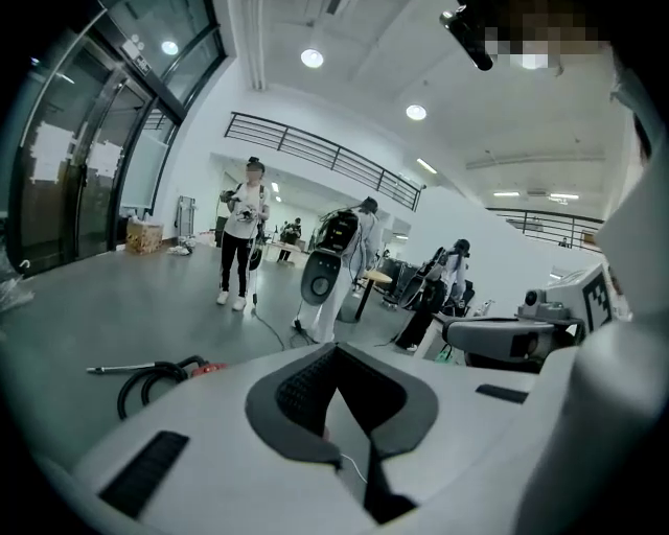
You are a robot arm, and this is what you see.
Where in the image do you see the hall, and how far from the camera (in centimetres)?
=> x=241, y=235, 146 centimeters
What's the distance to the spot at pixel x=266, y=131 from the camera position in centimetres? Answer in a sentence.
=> That's 318 centimeters.
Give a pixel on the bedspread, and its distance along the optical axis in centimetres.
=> I can't find the bedspread in this picture.
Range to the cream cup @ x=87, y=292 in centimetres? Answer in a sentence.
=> I don't see the cream cup anywhere in the frame.
